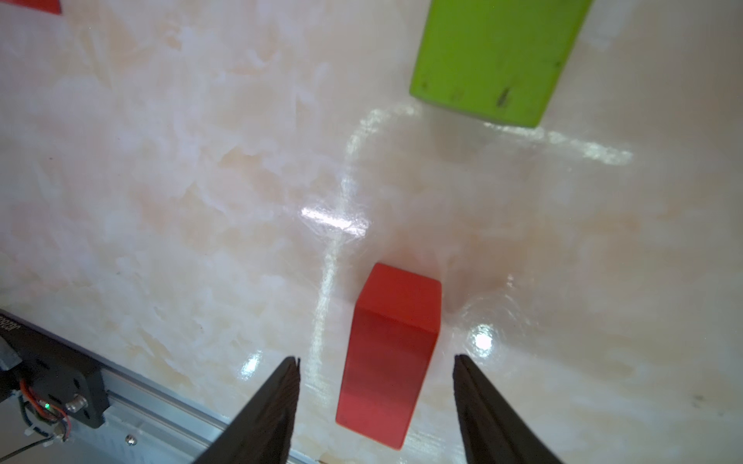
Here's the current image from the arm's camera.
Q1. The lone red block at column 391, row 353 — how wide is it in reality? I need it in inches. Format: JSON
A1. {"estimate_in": 1.2}

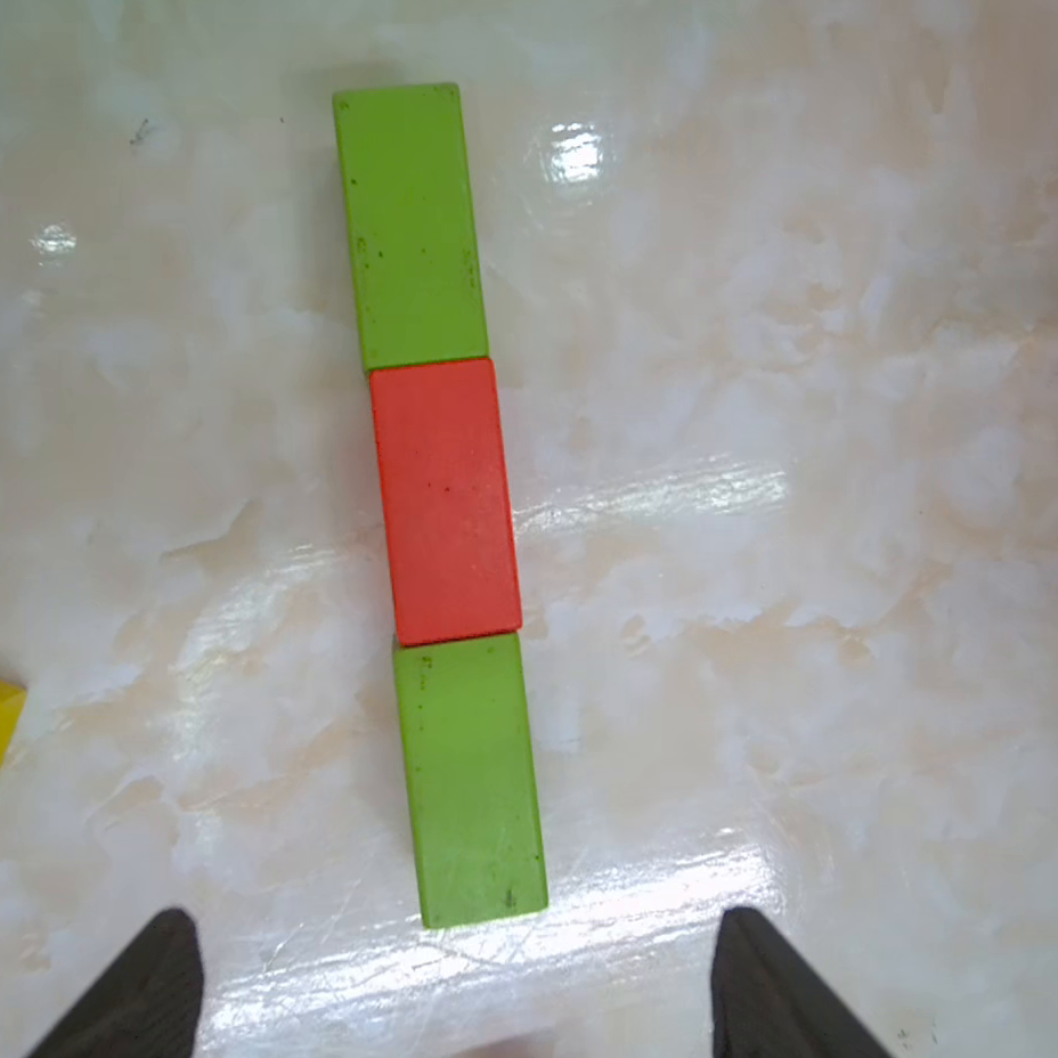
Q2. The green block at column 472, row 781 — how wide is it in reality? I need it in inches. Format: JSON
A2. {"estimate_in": 1.2}

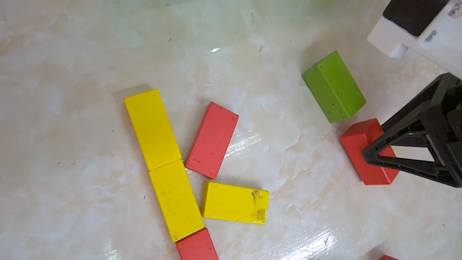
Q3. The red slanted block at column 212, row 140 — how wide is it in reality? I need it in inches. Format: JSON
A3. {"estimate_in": 1.2}

